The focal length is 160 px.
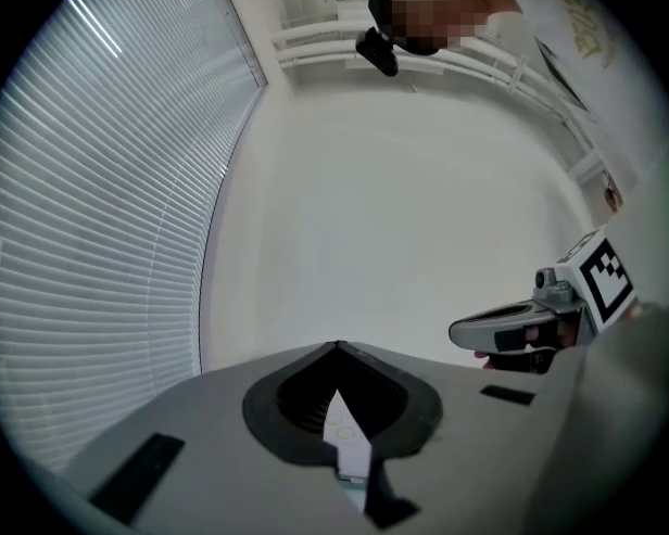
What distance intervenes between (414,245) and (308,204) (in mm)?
520

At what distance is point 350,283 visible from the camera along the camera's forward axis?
0.659m

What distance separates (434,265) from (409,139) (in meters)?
0.765

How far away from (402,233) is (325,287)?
40.2 centimetres

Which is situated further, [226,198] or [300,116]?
[300,116]

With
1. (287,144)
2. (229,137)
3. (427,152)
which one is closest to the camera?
(229,137)

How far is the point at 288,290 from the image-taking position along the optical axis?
27.01 inches

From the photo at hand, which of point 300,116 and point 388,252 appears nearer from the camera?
point 388,252

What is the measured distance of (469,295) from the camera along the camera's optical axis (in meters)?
0.585

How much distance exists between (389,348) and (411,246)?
1.402 ft

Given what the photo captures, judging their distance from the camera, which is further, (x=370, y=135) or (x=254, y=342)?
(x=370, y=135)

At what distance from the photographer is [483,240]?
0.618 metres

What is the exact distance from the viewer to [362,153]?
2.573ft

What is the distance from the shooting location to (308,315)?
2.150 feet

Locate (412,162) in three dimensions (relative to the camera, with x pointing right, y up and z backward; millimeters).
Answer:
(417, 562, -740)

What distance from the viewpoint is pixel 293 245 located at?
28.44 inches

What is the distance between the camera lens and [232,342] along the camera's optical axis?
525mm

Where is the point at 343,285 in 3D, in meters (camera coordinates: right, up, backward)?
(0.038, -0.075, -0.661)

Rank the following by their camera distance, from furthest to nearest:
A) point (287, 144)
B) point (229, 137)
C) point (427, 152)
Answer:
point (287, 144) > point (427, 152) > point (229, 137)

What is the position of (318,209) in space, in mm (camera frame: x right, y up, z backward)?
(-74, 272, -743)

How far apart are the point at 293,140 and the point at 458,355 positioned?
1.451m

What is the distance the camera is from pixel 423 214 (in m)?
0.678

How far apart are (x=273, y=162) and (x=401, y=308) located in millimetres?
1042
